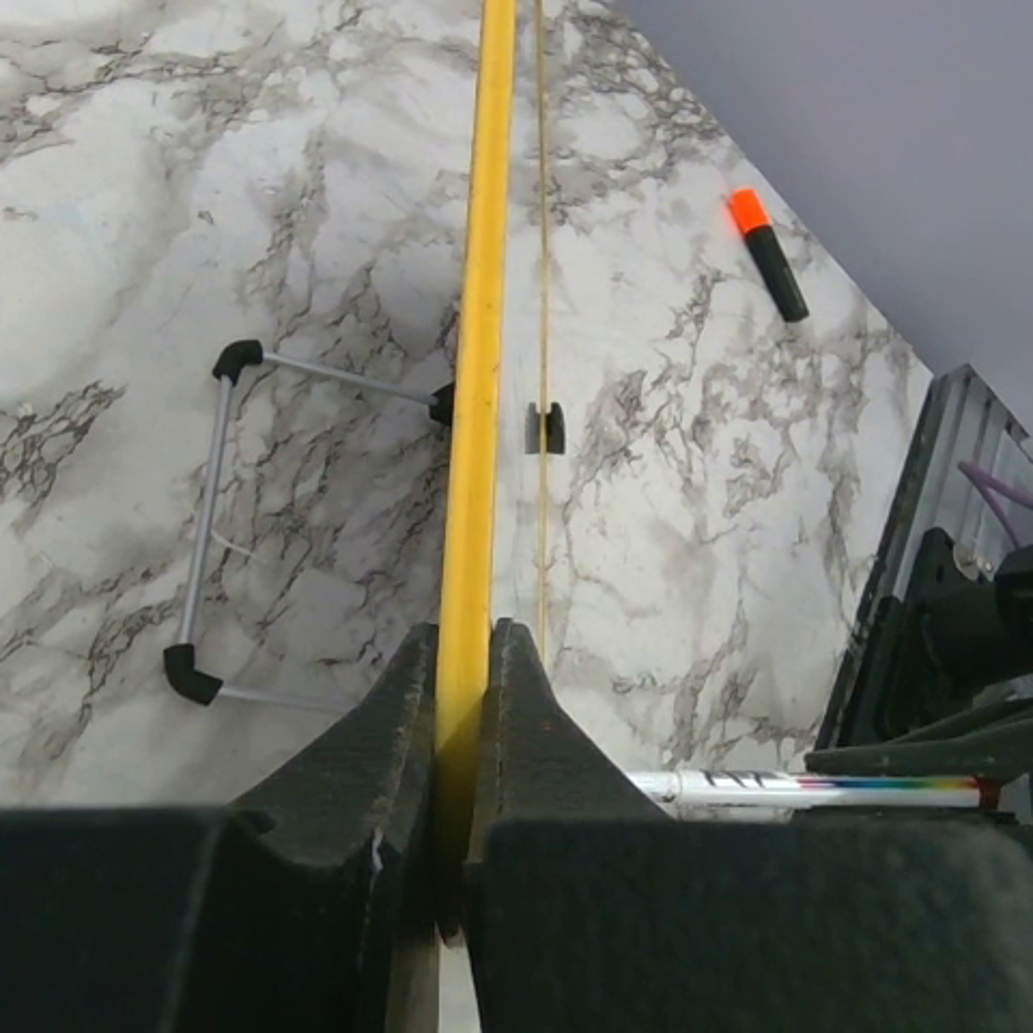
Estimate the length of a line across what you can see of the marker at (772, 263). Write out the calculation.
Physical span ≈ 10.8 cm
Opposite edges: (738, 190), (798, 319)
Span in the image = √((798 − 738)² + (319 − 190)²) = 142 px
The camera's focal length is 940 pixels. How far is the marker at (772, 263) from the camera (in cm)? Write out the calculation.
Depth = focal length × physical span ÷ span in the image = 940 × 10.8 ÷ 142 = 71.5 cm
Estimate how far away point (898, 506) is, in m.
0.676
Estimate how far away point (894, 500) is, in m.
0.676
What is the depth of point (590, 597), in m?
0.468
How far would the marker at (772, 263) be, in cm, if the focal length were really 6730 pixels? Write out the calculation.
Depth = focal length × physical span ÷ span in the image = 6730 × 10.8 ÷ 142 = 511.9 cm
